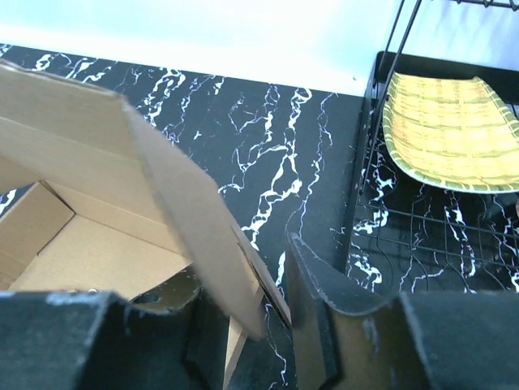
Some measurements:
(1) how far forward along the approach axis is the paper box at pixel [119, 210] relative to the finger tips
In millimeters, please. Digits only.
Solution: 108
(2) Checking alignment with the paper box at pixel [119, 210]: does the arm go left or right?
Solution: left
